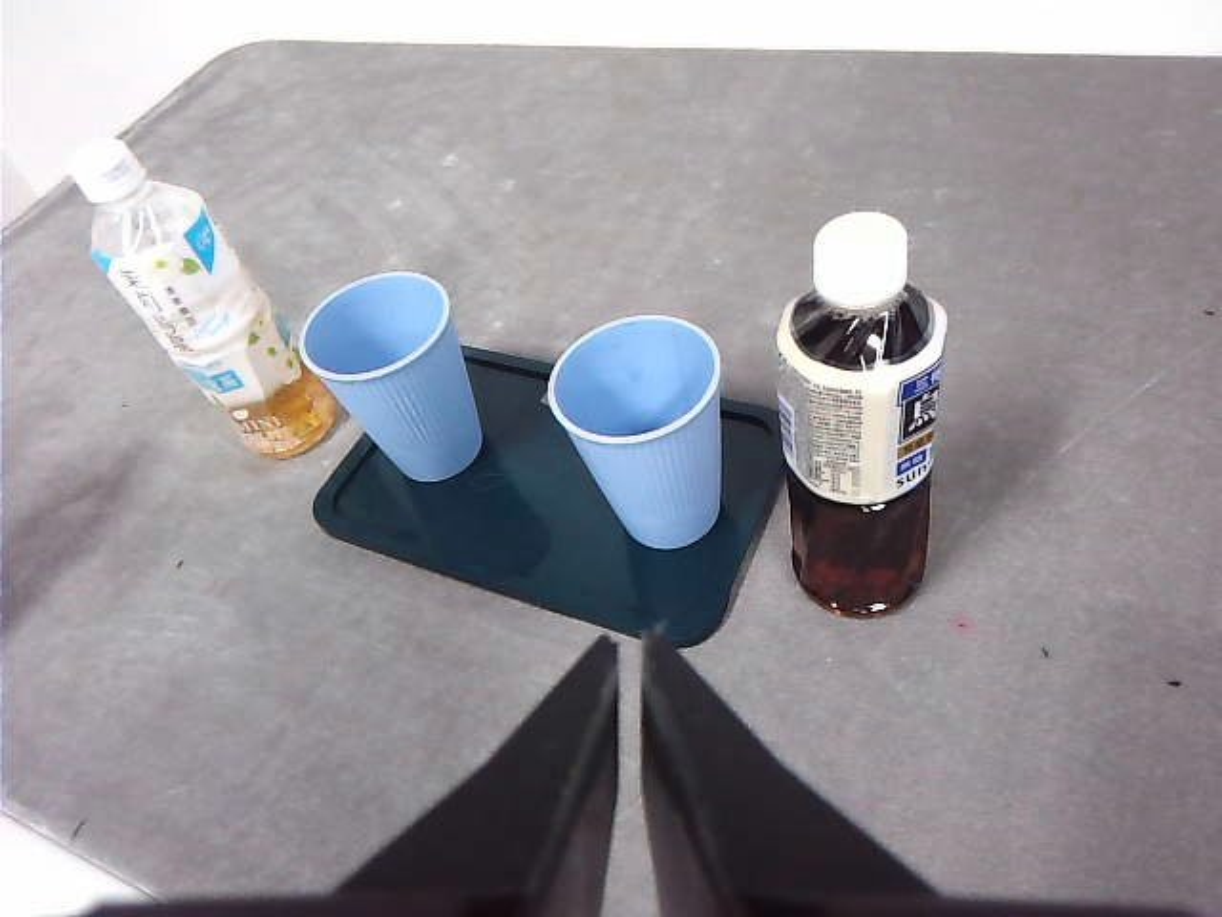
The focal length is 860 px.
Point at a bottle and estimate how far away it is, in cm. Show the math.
Pixel: (860, 342)
Edge pixels: (780, 407), (934, 421)
Span in pixels = √((934 - 780)² + (421 - 407)²) = 155 px
True span ≈ 5.7 cm
Distance = focal length × true span / span in pixels = 860 × 5.7 / 155 = 31.6 cm
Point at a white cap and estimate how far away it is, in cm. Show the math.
Pixel: (860, 247)
Edge pixels: (860, 213), (860, 308)
Span in pixels = 308 - 213 = 95 px
True span ≈ 3.2 cm
Distance = focal length × true span / span in pixels = 860 × 3.2 / 95 = 29.0 cm
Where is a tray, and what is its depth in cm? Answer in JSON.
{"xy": [524, 526], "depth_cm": 49.2}
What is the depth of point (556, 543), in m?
0.480
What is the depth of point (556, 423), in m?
0.537
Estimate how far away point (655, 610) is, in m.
0.442
